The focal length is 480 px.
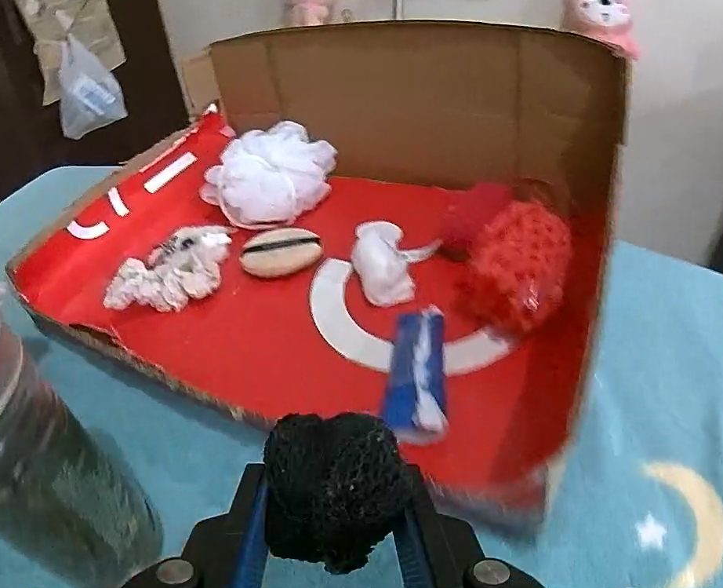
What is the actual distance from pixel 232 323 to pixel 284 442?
7.40 inches

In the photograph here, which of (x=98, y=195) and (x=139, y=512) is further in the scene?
(x=98, y=195)

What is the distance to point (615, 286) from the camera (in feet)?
0.942

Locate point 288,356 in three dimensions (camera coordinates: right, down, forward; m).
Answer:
(-0.040, 0.034, 0.261)

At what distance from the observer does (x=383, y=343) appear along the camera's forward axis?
0.262 m

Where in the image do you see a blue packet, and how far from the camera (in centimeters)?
(415, 369), 22.2 centimeters

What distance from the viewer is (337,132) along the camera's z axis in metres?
0.403

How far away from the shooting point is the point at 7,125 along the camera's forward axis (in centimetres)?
107.1

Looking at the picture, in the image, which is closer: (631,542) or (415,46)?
(631,542)

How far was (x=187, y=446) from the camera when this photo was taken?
0.736ft

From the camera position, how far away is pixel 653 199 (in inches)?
43.01

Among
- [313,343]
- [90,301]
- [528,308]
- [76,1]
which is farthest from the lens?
[76,1]

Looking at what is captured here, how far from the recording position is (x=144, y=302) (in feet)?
0.959

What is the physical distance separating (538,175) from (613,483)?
230 mm

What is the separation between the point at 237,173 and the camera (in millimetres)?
341

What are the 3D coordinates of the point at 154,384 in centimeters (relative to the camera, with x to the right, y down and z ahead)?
(-12.0, 5.0, 25.9)

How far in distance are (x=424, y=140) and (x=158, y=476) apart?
0.303 meters

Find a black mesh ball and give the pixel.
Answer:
(335, 487)

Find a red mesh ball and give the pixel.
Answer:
(518, 261)

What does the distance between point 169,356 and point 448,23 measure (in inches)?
11.35
